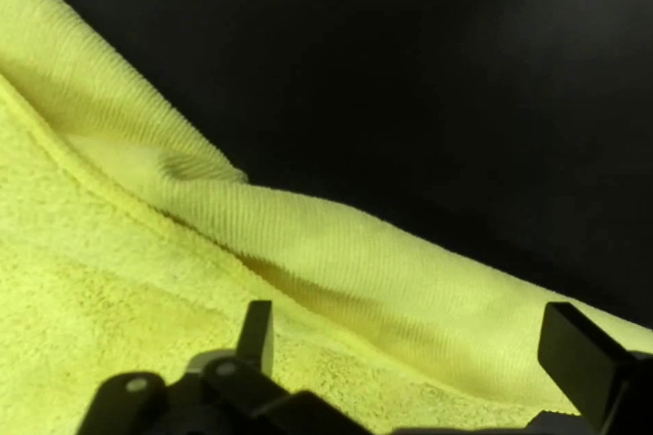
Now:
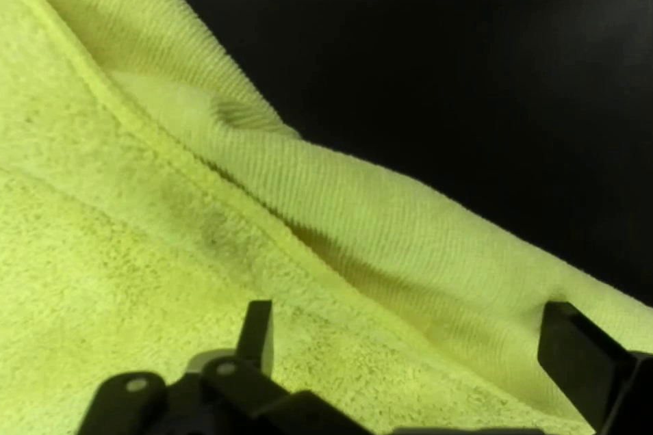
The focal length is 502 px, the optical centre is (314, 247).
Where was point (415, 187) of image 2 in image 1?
[348, 213]
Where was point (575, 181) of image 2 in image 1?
[492, 191]
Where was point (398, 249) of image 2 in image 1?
[338, 269]
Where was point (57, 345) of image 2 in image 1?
[44, 381]
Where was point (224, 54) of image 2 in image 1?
[170, 108]
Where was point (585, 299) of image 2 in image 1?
[511, 298]
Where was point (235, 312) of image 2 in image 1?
[204, 336]
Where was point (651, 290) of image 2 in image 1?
[571, 279]
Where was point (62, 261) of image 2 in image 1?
[41, 304]
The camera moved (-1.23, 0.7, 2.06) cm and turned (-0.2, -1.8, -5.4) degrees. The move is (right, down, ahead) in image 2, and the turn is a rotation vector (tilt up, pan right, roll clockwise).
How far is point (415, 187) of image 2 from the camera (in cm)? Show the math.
In image 1: (348, 213)
Lens distortion: small
Without the rotation = (348, 213) rotated by (0.2, 1.8, 5.4) degrees = (367, 215)
Parallax in x = 367 − 415 = -48 px
Pixels from centre = 367 − 314 = 53 px
Depth = (focal length × move right − pixels from centre × move ahead) / parallax = (502 × (-1.23) − 53 × 2.06) / (-48) = (-617.46 − 109.18) / (-48) = -726.64 / (-48) = 15.1 cm
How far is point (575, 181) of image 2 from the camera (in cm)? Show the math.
In image 1: (492, 191)
Lens distortion: small
Without the rotation = (492, 191) rotated by (0.2, 1.8, 5.4) degrees = (515, 207)
Parallax in x = 515 − 575 = -60 px
Pixels from centre = 515 − 314 = 201 px
Depth = (focal length × move right − pixels from centre × move ahead) / parallax = (502 × (-1.23) − 201 × 2.06) / (-60) = (-617.46 − 414.06) / (-60) = -1031.52 / (-60) = 17.2 cm
